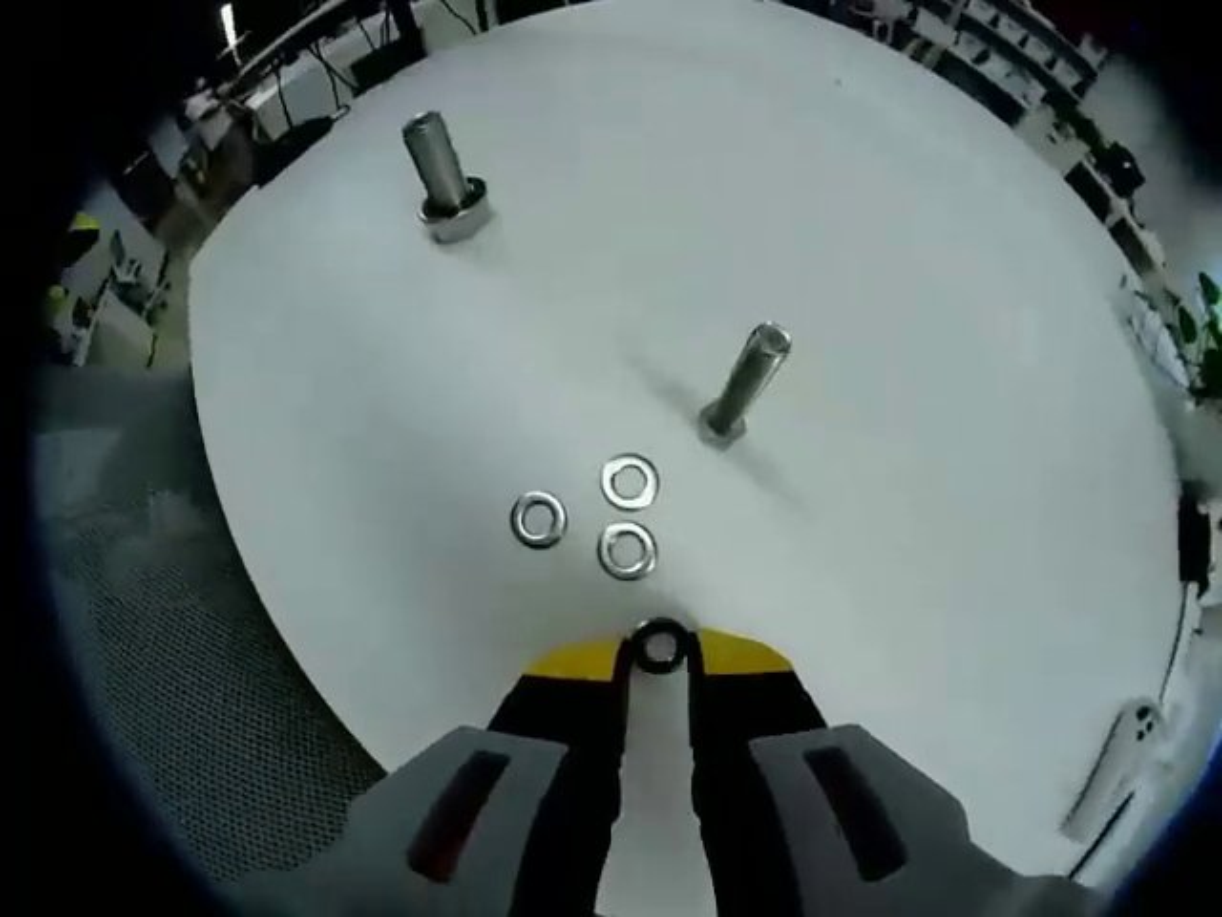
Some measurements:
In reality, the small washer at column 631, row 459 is 0.7 inches wide.
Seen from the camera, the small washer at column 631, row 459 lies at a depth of 5.4 inches.
